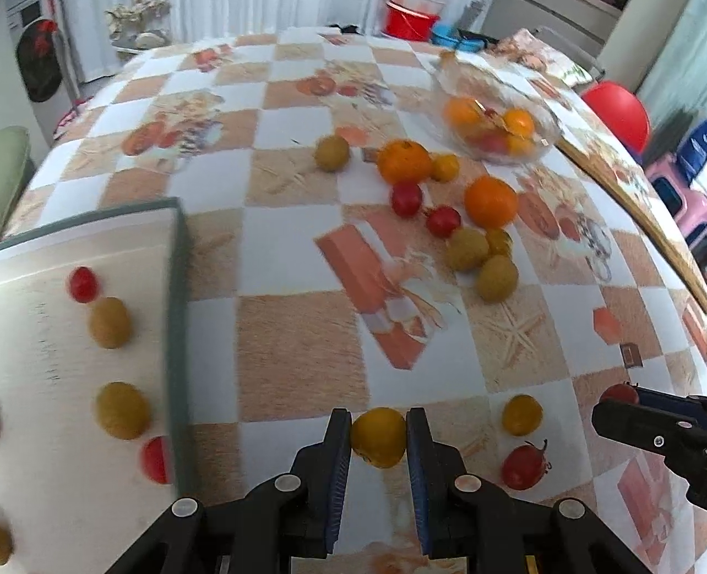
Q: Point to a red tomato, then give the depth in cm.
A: 523,467, 12.8 cm
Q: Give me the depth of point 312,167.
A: 23.5 cm
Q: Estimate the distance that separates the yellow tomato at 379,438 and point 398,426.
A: 0.8 cm
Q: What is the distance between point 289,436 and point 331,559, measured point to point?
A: 6.1 cm
